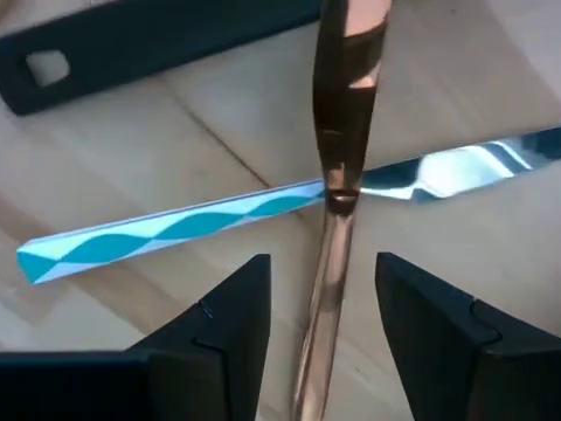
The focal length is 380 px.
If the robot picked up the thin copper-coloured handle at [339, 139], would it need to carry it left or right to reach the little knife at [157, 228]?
Left.
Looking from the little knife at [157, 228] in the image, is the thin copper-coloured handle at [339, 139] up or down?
Up.
